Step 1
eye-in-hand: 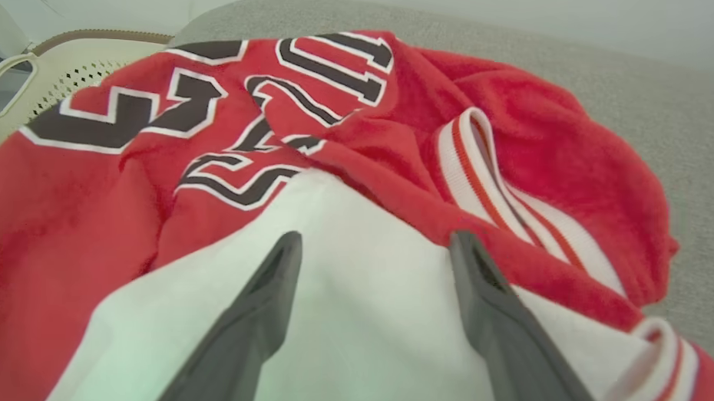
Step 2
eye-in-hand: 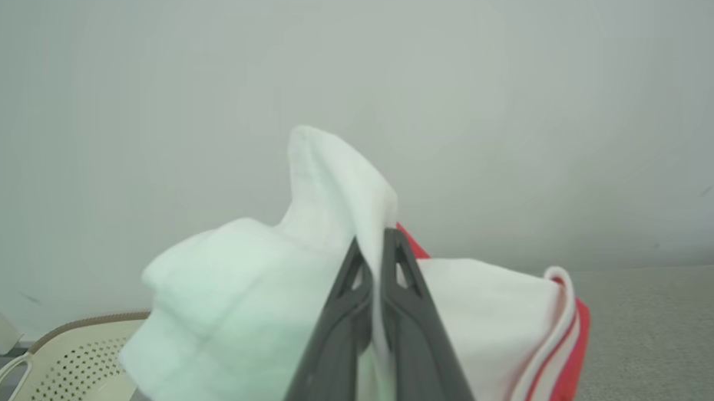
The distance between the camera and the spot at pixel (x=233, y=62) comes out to 354mm.
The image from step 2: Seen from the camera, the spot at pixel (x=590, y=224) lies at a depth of 450mm.
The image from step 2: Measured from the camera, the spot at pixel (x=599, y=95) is 370mm away.
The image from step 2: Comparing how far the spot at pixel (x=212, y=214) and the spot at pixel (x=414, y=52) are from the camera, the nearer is the spot at pixel (x=414, y=52).
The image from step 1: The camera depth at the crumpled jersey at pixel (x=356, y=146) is 129mm.
